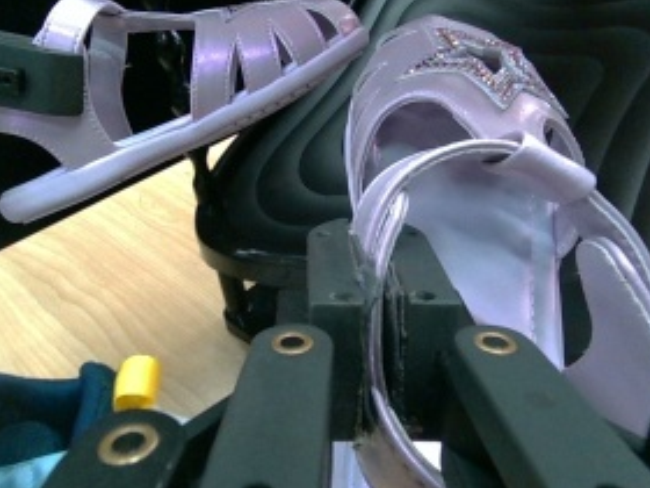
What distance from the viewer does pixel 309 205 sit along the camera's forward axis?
0.946 ft

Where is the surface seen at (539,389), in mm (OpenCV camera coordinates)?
(27, 18, 63)

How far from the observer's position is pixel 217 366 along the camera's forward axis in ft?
1.14

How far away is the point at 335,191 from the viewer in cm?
28.7

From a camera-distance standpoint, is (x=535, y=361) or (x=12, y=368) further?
(x=12, y=368)

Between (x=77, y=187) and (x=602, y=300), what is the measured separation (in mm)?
198

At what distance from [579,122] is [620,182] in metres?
0.04

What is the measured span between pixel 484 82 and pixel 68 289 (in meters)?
0.41

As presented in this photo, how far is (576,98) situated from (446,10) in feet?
0.37

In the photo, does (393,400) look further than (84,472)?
Yes

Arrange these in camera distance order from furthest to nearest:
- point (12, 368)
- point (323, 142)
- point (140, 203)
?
point (140, 203)
point (12, 368)
point (323, 142)

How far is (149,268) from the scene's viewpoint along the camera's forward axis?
1.449 feet

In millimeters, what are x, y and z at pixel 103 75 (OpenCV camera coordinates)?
(-97, -74, 216)

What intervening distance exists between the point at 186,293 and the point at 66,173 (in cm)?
20.9

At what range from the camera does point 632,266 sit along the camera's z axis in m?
0.12

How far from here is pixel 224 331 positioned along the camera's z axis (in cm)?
37.2

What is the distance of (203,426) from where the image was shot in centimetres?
6.6

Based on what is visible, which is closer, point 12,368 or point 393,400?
point 393,400

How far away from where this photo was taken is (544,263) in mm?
135

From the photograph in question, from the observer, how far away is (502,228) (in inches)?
5.41

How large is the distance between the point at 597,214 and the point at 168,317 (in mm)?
335

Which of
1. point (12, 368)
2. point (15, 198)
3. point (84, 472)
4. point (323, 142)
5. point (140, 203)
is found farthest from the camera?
point (140, 203)

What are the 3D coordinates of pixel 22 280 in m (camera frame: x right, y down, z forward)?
(-0.272, 0.032, 0.447)
